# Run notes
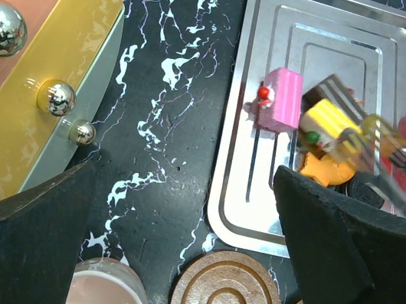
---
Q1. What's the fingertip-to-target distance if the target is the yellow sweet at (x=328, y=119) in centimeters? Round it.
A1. 23

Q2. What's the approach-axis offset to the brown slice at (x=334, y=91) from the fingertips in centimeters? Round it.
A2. 18

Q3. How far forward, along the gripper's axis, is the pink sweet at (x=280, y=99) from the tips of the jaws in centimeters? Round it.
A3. 15

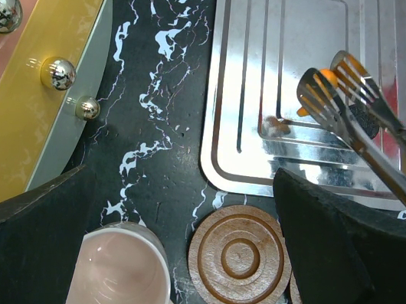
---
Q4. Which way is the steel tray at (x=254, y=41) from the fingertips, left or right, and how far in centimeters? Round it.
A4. right 8

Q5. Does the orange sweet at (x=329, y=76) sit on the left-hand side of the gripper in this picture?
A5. no

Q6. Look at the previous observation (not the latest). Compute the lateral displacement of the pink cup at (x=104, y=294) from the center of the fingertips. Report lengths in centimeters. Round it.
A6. left 7

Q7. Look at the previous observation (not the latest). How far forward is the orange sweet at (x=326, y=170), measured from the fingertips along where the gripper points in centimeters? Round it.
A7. 10

